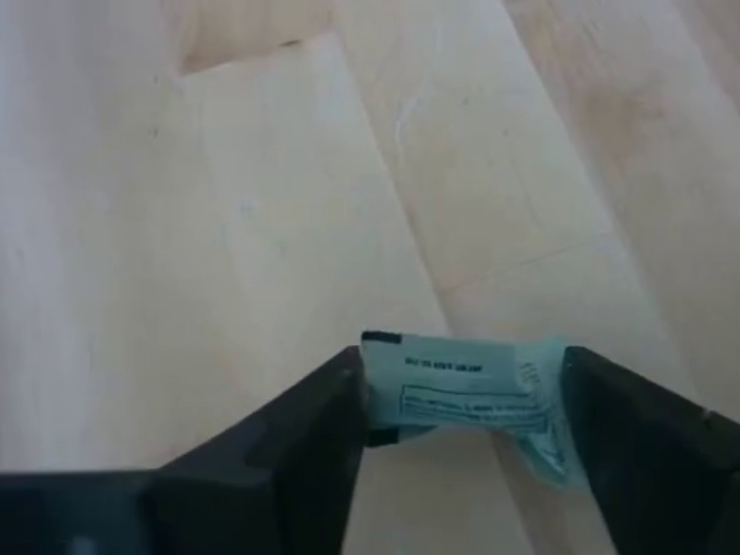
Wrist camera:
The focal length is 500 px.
The spot at pixel (612,487) lies at roughly 8.0 cm from the camera.
The spot at pixel (455,450) lies at roughly 10.5 cm from the camera.
The spot at pixel (714,47) lies at roughly 12.2 cm from the camera.
The spot at pixel (492,196) lies at roughly 11.8 cm from the camera.
The spot at pixel (372,82) lies at roughly 13.0 cm from the camera.
The spot at pixel (622,119) lies at roughly 12.0 cm from the camera.
